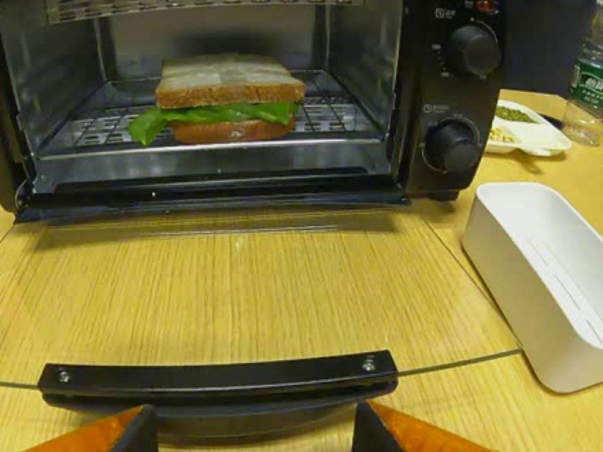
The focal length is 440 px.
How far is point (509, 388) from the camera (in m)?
0.177
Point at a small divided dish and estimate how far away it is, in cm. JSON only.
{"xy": [579, 306], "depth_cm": 20.5}
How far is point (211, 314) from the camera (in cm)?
21.9
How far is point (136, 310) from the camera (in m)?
0.220
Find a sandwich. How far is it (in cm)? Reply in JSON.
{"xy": [225, 93], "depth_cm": 25.8}
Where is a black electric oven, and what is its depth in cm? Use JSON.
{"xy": [377, 25], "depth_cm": 24.9}
